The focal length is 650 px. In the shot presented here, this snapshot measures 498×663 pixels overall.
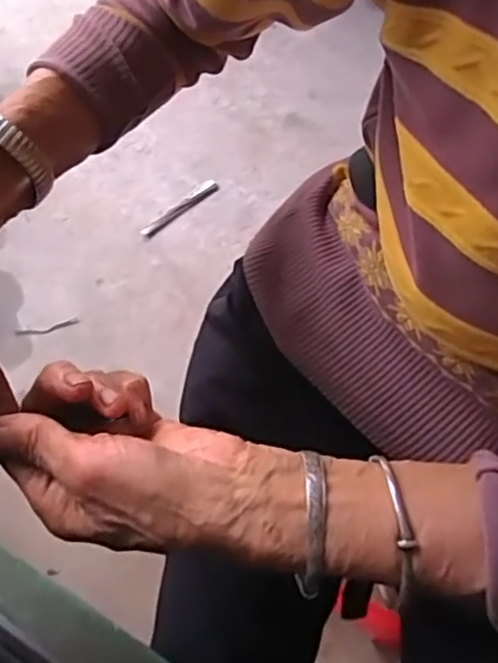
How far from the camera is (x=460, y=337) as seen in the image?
0.34 metres

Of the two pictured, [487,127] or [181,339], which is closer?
[487,127]

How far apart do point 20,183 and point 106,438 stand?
140 mm

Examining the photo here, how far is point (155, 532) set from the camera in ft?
0.94

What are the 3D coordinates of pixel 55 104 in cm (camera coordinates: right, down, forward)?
(-10.8, -12.6, 33.8)

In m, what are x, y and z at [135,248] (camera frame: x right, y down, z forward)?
(-0.206, -0.154, 1.153)

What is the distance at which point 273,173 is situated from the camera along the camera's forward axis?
4.008ft

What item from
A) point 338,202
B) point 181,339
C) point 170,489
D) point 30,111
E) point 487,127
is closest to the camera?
point 487,127

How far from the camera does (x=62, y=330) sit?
3.582 feet

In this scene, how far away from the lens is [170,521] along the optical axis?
28.4cm

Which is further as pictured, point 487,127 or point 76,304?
point 76,304

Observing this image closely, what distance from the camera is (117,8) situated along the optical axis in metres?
0.36

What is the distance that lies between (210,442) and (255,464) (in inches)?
0.91

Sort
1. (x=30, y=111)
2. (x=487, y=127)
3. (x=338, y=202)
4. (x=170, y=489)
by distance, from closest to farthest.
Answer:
(x=487, y=127)
(x=170, y=489)
(x=30, y=111)
(x=338, y=202)

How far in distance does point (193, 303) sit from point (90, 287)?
0.20 metres

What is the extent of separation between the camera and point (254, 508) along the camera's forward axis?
0.960 feet

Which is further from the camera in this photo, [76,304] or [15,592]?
[76,304]

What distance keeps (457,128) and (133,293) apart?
913mm

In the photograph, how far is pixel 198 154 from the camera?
4.036 feet

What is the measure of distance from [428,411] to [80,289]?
82.9 cm

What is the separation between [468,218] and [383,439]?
7.60 inches

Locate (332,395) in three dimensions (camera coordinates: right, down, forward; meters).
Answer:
(0.053, 0.037, 0.451)

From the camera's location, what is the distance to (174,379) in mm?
1122
